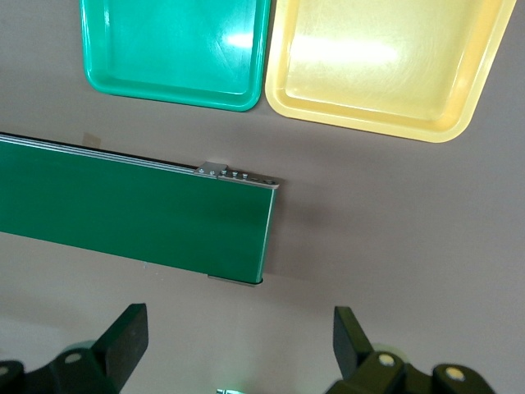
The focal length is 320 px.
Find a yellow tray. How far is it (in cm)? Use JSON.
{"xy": [398, 67], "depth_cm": 41.1}
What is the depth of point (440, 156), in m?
0.441
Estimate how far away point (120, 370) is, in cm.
12.2
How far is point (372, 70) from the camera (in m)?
0.416
